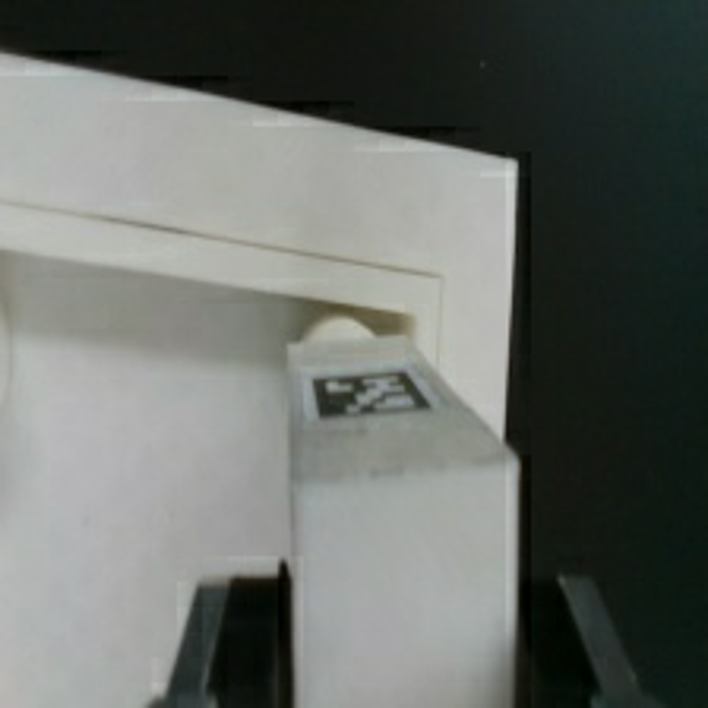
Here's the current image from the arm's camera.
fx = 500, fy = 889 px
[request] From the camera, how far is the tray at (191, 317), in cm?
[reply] 15 centimetres
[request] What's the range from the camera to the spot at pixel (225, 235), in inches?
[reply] 5 inches
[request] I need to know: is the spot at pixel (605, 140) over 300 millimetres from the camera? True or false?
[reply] false
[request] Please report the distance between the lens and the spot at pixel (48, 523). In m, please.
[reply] 0.15 metres
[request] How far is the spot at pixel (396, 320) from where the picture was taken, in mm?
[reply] 136 millimetres
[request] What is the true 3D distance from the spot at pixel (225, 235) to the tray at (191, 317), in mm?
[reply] 32 millimetres
